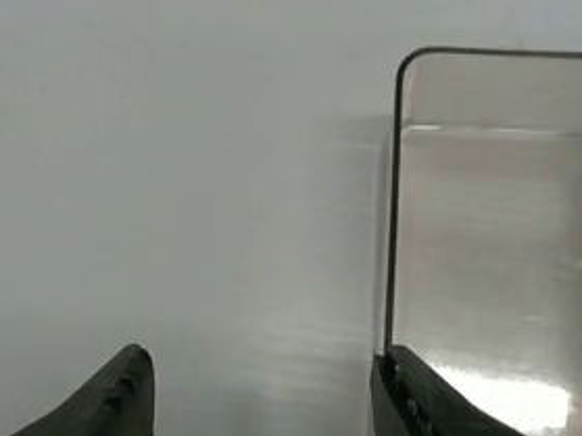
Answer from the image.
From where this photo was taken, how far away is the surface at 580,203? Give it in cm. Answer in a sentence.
From the viewpoint of this photo, the surface at 580,203 is 26.5 cm away.
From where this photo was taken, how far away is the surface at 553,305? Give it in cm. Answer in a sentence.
From the viewpoint of this photo, the surface at 553,305 is 25.8 cm away.
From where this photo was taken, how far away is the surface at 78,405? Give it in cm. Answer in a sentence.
From the viewpoint of this photo, the surface at 78,405 is 11.2 cm away.
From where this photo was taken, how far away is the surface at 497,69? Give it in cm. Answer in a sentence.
From the viewpoint of this photo, the surface at 497,69 is 22.7 cm away.
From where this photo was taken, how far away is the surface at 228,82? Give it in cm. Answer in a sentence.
From the viewpoint of this photo, the surface at 228,82 is 28.1 cm away.
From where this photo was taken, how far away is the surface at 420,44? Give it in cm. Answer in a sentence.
From the viewpoint of this photo, the surface at 420,44 is 28.1 cm away.
